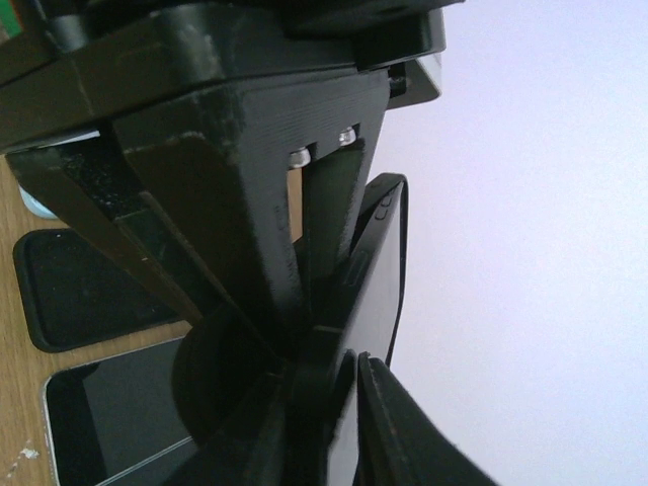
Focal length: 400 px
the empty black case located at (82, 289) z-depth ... 254 millimetres
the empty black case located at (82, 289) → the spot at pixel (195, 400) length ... 223 millimetres
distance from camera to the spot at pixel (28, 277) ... 231 millimetres
